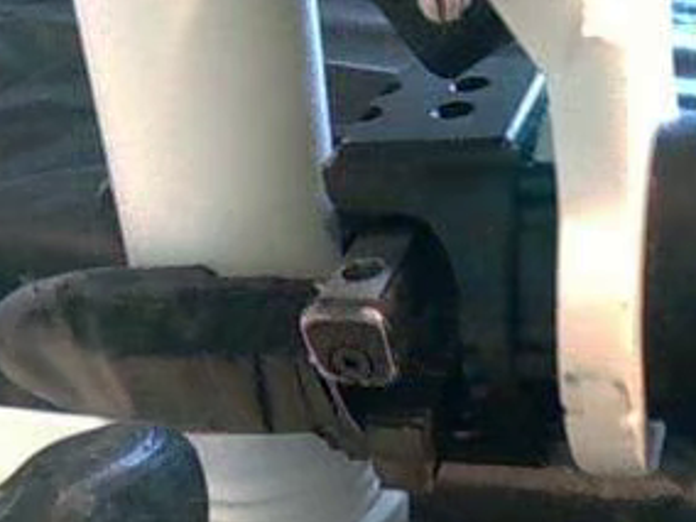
point-to-point distance point x=606, y=197–point x=422, y=248 (inches) = 1
deeper of point x=275, y=398 and point x=680, y=498 = point x=680, y=498
Euclidean point x=643, y=408–point x=275, y=398 (inches) = 2
depth reading for point x=643, y=408 (inches) = 5
point x=648, y=72 distance from lens (inches) = 5
